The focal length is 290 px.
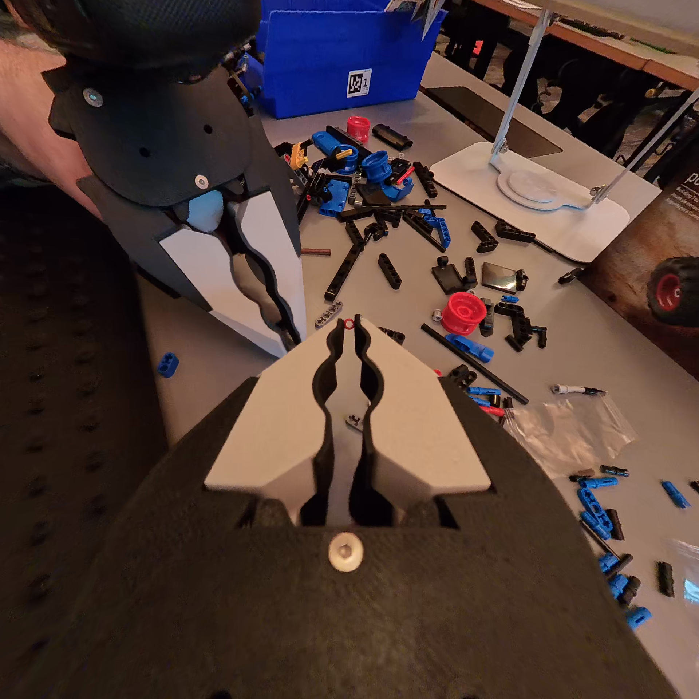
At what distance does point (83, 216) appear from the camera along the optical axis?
237 millimetres

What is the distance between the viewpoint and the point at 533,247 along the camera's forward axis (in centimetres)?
31.9

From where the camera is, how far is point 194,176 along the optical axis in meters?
0.14

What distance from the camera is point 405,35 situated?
16.12 inches

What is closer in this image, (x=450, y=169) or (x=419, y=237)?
(x=419, y=237)

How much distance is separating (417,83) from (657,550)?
0.64 meters

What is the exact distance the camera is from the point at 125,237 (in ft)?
0.44

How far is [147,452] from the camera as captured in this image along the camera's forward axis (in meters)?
0.15

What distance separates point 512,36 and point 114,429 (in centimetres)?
259.4

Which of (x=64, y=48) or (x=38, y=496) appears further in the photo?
(x=38, y=496)

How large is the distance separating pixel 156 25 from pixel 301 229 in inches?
9.20

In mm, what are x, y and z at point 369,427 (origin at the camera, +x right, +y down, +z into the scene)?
(5, 21, 78)

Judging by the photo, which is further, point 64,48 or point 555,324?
point 555,324

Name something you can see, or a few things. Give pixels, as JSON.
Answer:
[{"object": "red ring", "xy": [348, 323]}]

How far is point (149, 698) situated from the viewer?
0.04 metres

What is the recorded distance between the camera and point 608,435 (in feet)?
0.68

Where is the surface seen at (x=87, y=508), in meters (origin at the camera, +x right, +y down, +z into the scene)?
(-0.121, 0.073, 0.136)

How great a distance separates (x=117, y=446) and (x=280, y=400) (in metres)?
0.12
